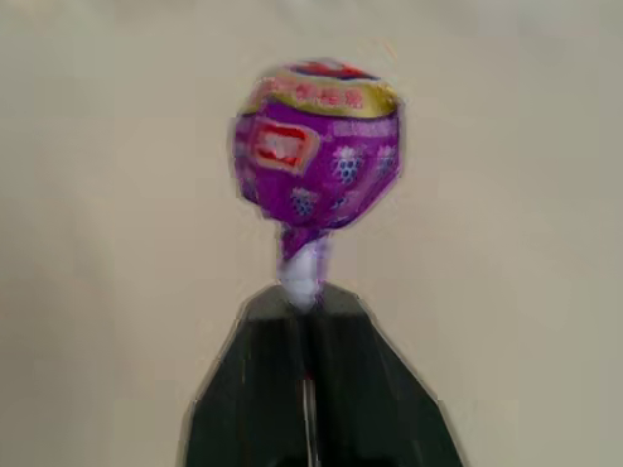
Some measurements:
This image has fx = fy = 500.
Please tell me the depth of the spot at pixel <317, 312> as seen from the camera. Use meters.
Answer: Approx. 0.081 meters
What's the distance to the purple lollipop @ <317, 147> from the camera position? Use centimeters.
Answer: Approx. 7.8 centimeters
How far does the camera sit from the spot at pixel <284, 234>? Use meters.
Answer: Approx. 0.086 meters
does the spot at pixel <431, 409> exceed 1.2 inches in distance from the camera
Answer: Yep
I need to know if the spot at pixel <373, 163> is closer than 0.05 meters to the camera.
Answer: Nope
